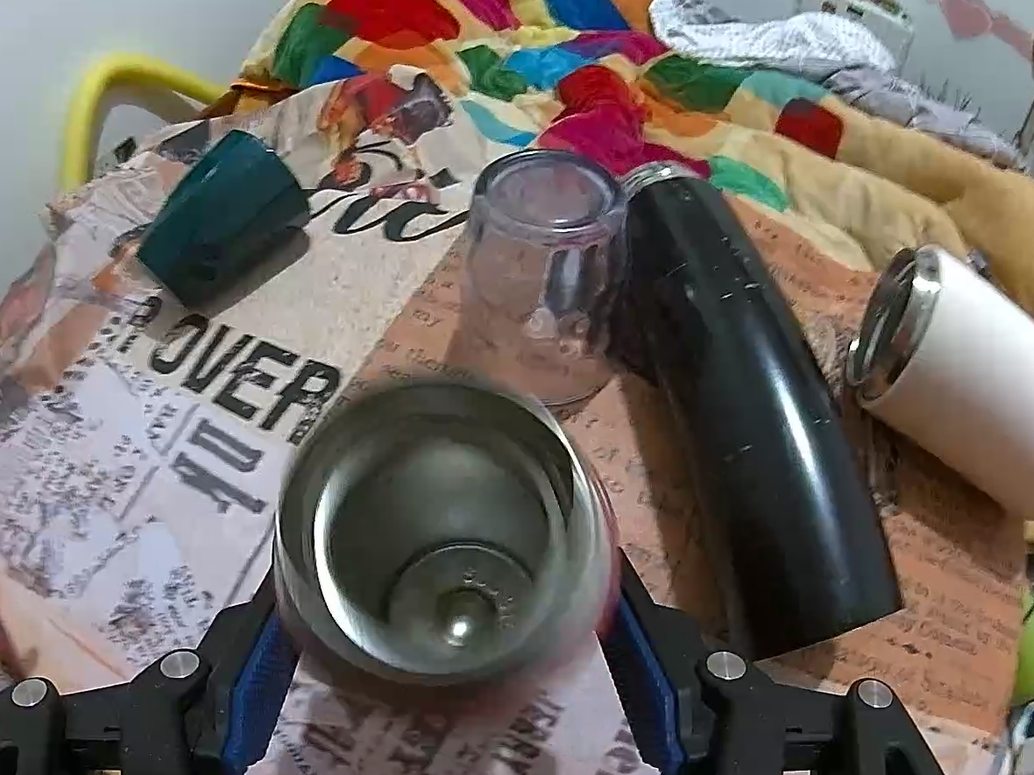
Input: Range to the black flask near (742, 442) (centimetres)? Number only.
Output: 15.2
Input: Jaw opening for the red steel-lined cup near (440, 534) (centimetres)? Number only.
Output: 5.7
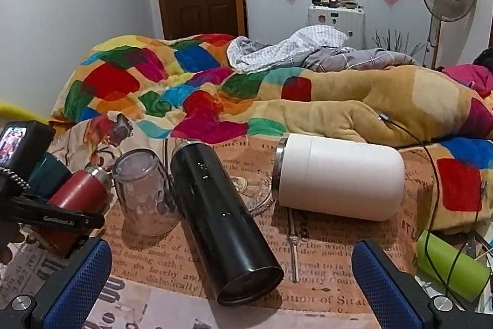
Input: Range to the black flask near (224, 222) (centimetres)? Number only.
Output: 25.6
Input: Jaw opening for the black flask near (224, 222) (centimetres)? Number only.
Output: 5.8
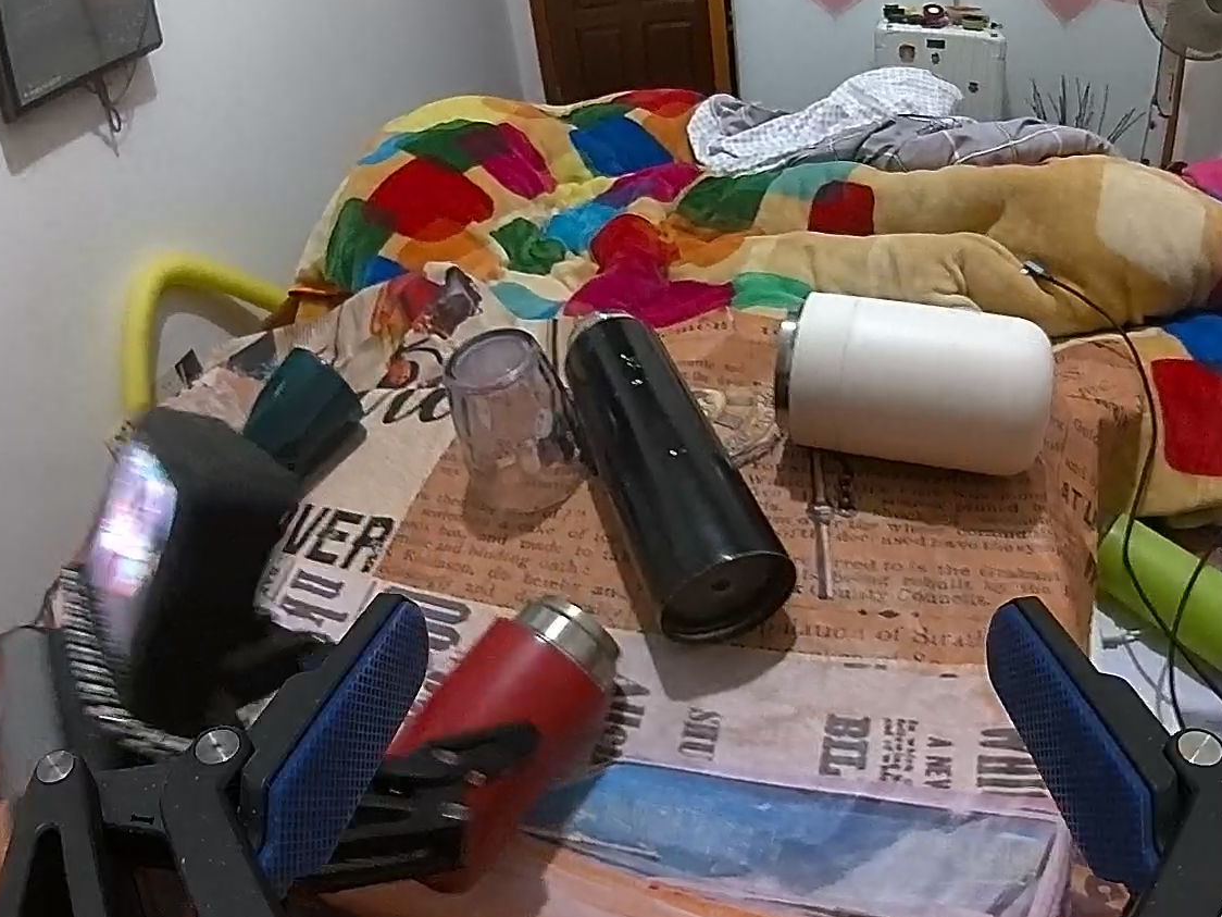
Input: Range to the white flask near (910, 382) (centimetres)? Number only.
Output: 31.1
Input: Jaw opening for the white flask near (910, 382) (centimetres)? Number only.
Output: 8.1
